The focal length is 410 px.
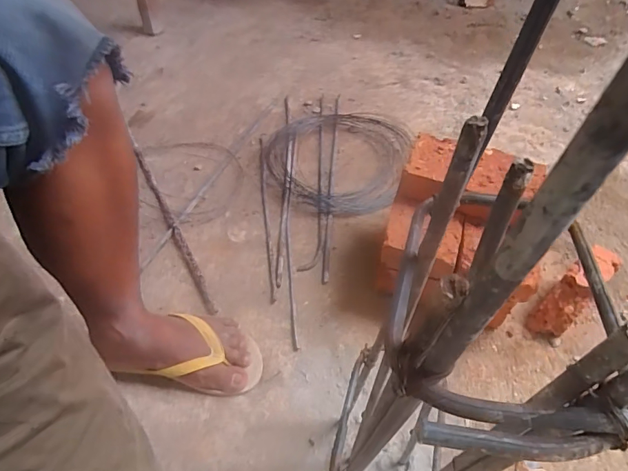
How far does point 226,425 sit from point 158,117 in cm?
72.2

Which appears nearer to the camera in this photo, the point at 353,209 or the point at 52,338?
the point at 52,338

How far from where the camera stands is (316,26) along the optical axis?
125.9cm

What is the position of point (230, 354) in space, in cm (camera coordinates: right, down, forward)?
(-11.5, 16.8, 58.9)

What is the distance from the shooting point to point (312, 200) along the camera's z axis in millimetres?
794

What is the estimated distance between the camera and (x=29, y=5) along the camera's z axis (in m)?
0.299

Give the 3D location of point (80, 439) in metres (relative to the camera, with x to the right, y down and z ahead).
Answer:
(-0.163, 0.144, 0.303)

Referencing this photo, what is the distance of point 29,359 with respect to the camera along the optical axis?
283mm

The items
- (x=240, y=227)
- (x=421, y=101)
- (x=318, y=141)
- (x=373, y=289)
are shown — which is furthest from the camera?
(x=421, y=101)

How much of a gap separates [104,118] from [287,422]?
42.1 centimetres

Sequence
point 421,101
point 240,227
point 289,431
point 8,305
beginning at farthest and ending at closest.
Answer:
point 421,101, point 240,227, point 289,431, point 8,305

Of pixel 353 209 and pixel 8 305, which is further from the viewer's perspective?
pixel 353 209

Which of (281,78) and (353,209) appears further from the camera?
(281,78)

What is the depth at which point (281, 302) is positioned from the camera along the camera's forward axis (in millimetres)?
673

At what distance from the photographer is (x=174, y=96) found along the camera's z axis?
3.409 feet

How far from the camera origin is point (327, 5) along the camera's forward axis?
1342 millimetres

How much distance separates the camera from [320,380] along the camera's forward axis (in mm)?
589

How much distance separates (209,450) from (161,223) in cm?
40.8

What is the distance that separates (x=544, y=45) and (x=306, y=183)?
34.81 inches

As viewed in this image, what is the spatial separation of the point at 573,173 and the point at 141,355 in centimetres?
58.1

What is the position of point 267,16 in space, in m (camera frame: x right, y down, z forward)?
(-0.138, -0.668, 1.300)

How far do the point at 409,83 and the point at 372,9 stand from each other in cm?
38.8

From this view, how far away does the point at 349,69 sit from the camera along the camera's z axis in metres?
1.122
